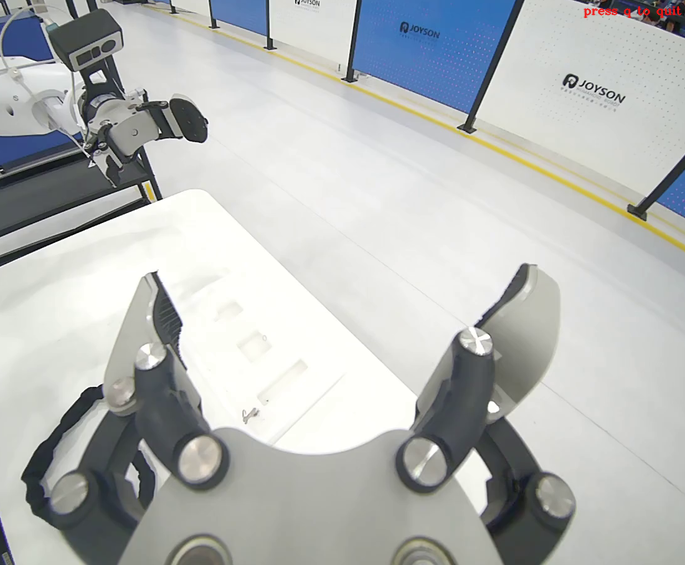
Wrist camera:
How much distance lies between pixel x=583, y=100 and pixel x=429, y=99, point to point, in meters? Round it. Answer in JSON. {"value_m": 1.1}
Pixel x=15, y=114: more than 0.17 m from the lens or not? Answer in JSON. {"value": true}
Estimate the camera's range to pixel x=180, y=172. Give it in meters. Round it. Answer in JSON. {"value_m": 1.5}
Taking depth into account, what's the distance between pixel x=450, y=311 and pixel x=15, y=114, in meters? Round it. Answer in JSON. {"value_m": 1.4}
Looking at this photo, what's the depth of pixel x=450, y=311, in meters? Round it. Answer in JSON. {"value_m": 1.3}
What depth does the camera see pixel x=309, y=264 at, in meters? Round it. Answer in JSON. {"value_m": 1.3}
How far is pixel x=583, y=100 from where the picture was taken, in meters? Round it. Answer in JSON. {"value_m": 2.0}
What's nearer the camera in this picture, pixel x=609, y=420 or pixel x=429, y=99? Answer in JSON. {"value": "pixel x=609, y=420"}
